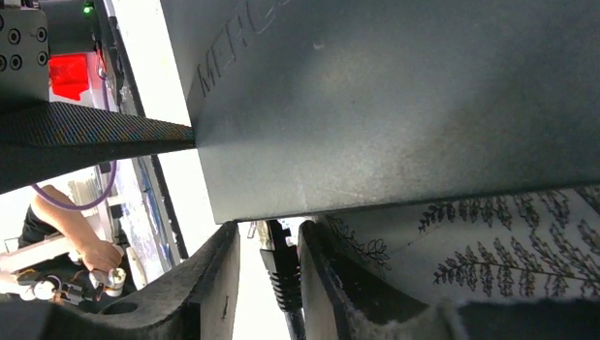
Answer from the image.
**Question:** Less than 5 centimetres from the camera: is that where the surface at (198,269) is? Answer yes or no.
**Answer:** No

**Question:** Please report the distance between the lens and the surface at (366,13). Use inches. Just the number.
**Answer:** 3

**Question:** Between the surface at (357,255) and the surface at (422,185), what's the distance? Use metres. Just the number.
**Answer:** 0.07

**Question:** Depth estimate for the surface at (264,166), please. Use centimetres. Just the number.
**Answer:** 11

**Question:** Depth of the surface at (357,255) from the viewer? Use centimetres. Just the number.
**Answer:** 13

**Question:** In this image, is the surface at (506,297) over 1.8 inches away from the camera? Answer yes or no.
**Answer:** Yes

